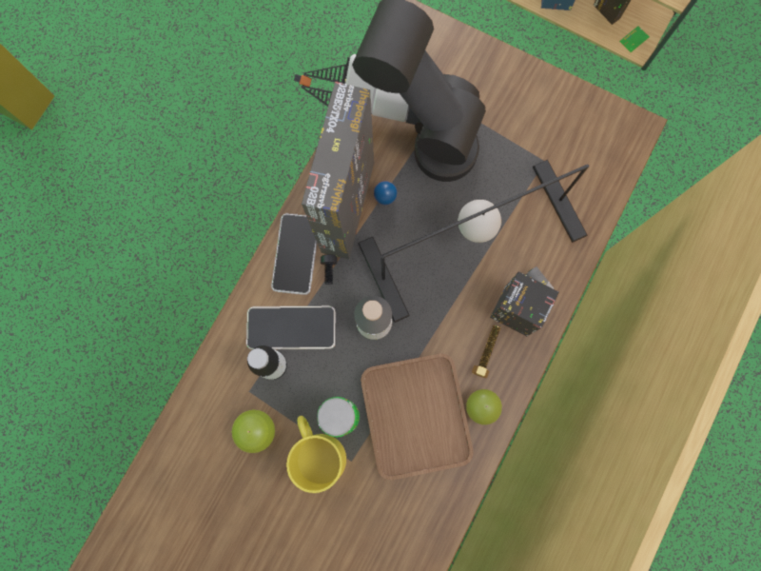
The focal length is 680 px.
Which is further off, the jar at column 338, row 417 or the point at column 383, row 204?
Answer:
point at column 383, row 204
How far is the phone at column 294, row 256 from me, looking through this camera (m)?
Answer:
1.22
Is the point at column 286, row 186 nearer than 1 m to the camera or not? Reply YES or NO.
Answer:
NO
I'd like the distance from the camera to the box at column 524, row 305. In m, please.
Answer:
1.09
